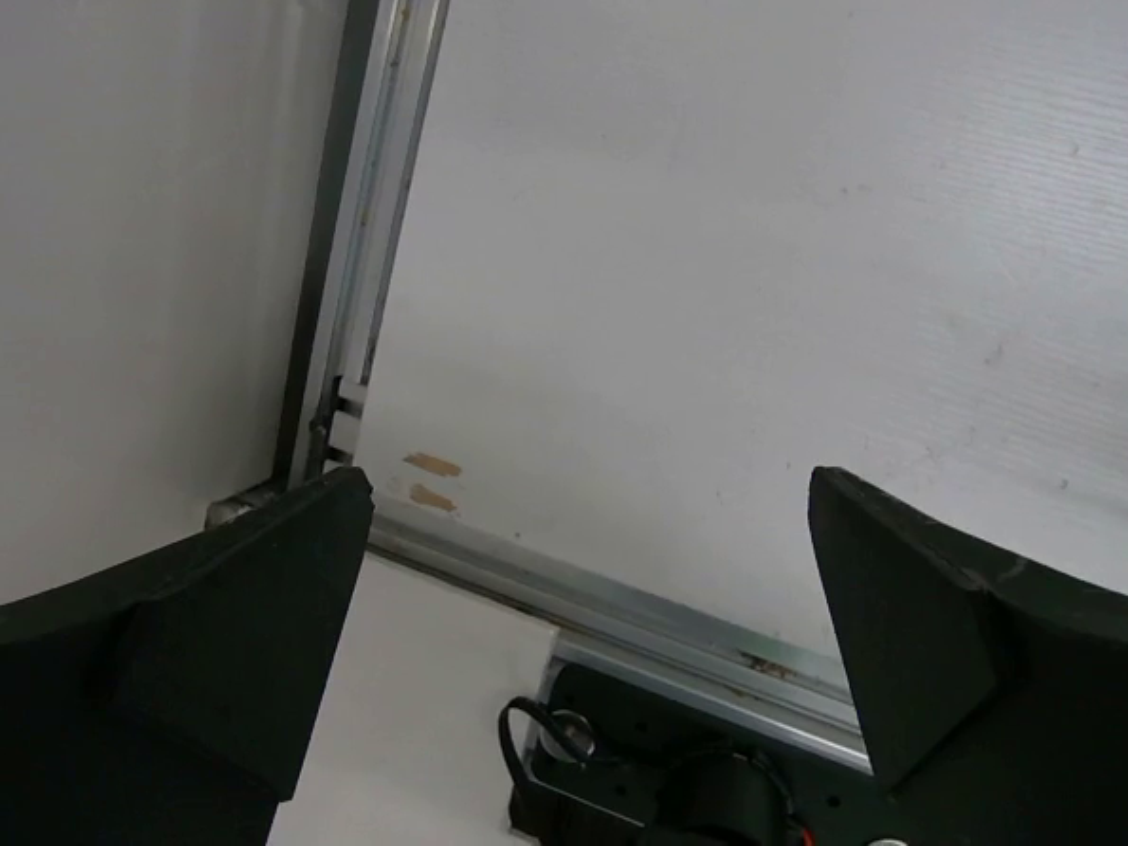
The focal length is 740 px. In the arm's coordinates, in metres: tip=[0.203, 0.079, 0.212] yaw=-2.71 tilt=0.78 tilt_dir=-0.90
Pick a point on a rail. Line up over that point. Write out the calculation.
Rail: at (626, 615)
Going straight down, the gripper lands at: (699, 376)
Offset right in the image ≈ -0.035 m
Offset up in the image ≈ -0.122 m
Image right, in the arm's axes = (cos(yaw), sin(yaw)) = (cos(-2.71), sin(-2.71)) = (-0.908, -0.418)
Image up, in the arm's axes = (-sin(yaw), cos(yaw)) = (0.418, -0.908)
Move = offset right * image right + offset up * image up = -0.035 * (-0.908, -0.418) + (-0.122) * (0.418, -0.908) = (-0.019, 0.125) m
Target = tip + move = (0.203, 0.079) + (-0.019, 0.125) = (0.184, 0.204) m
Distance to move = sqrt((-0.019)^2 + 0.125^2) = 0.126 m
Lined up to begin with (within 0.02 m)? 0.126 >= 0.02, so no
